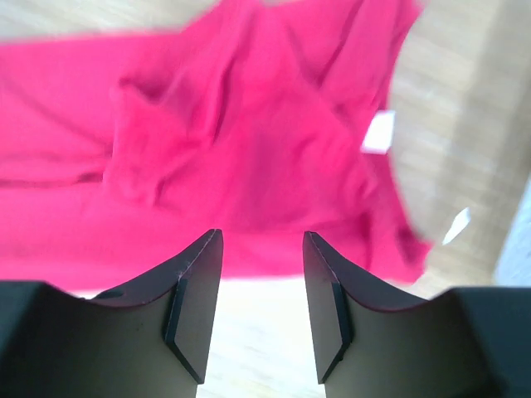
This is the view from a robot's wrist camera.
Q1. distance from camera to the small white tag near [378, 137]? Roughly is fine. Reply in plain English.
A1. The small white tag near [378, 137] is at a depth of 10 inches.

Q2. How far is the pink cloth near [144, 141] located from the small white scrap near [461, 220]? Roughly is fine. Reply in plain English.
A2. Going straight from the pink cloth near [144, 141] to the small white scrap near [461, 220] covers 10 inches.

